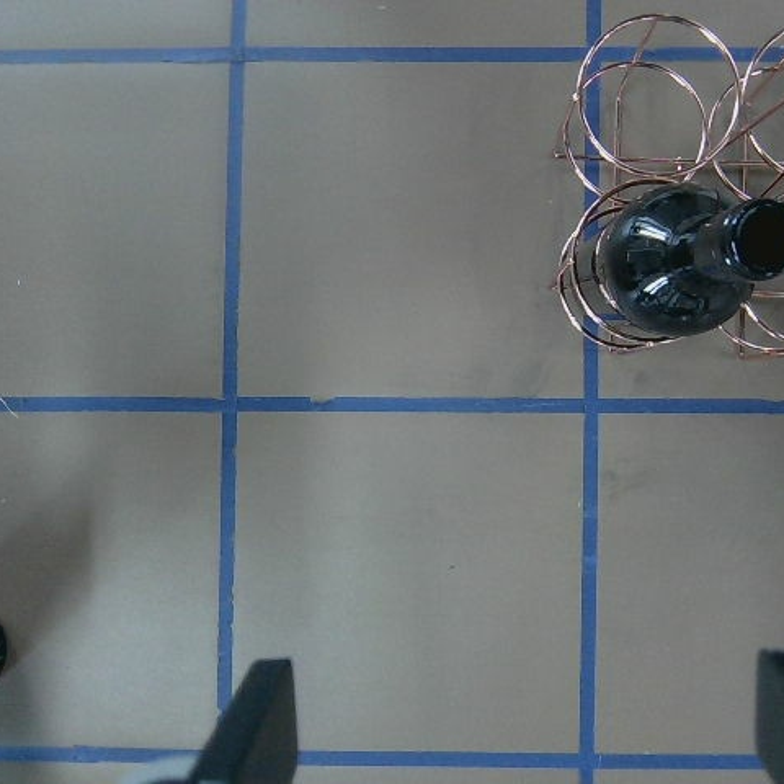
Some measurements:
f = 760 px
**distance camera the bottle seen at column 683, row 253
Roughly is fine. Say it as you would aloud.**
thirty-two centimetres

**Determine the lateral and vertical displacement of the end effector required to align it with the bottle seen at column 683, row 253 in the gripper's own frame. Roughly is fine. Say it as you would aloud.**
right eight centimetres, up ten centimetres

